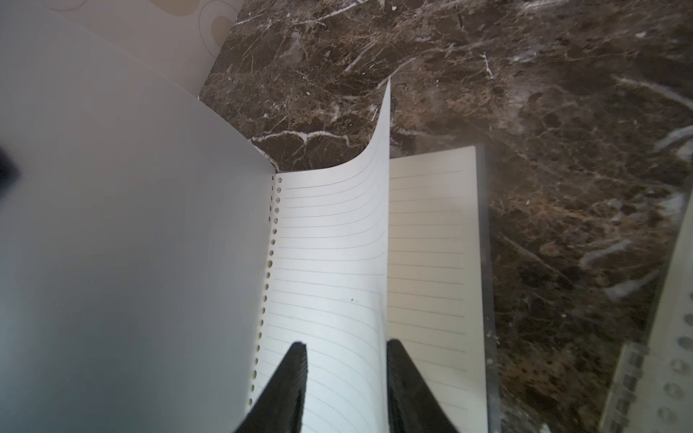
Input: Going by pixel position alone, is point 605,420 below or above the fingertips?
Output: below
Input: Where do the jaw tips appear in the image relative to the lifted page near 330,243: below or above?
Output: below
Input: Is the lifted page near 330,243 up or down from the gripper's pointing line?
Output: down
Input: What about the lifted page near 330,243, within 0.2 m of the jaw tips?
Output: yes
